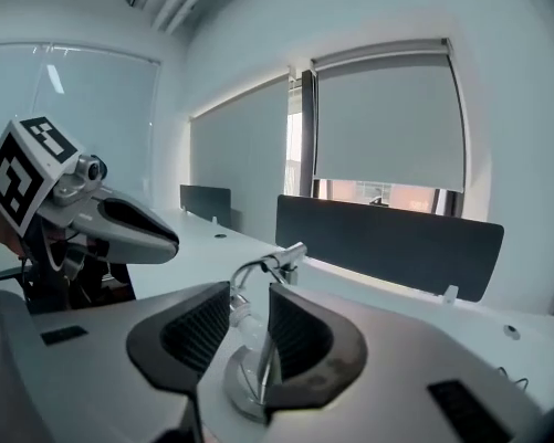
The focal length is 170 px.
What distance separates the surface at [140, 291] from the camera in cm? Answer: The surface at [140, 291] sits about 37.1 cm away.
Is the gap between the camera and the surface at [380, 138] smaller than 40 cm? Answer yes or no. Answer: No.
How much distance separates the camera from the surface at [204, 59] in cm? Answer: Roughly 102.8 cm.
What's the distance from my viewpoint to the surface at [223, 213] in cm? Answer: I'd estimate 101.3 cm.
